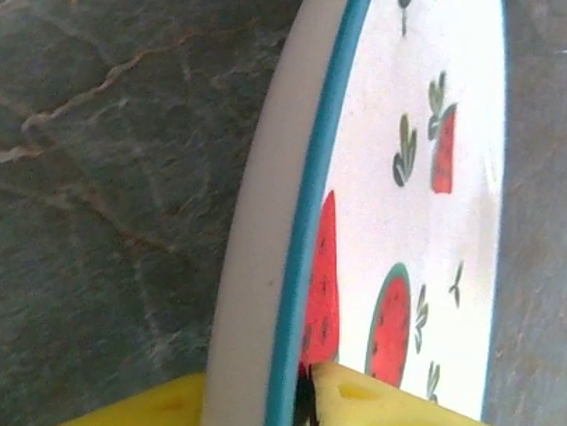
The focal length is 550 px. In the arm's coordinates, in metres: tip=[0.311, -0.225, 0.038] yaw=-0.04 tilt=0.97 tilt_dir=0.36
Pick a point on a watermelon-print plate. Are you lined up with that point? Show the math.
Watermelon-print plate: at (361, 263)
Going straight down, the gripper lands at: (166, 356)
Error right in the image ≈ 0.053 m
Error up in the image ≈ 0.010 m
Image right, in the arm's axes = (cos(yaw), sin(yaw)) = (cos(-0.04), sin(-0.04)) = (0.999, -0.040)
Image up, in the arm's axes = (-sin(yaw), cos(yaw)) = (0.040, 0.999)
Move = error right × image right + error up × image up = 0.053 × (0.999, -0.040) + 0.010 × (0.040, 0.999) = (0.053, 0.008) m
New position = tip + move = (0.311, -0.225) + (0.053, 0.008) = (0.364, -0.217) m
Distance to move = √(0.053² + 0.008²) = 0.054 m
Lined up (within 0.02 m)? 0.054 ≥ 0.02, so no
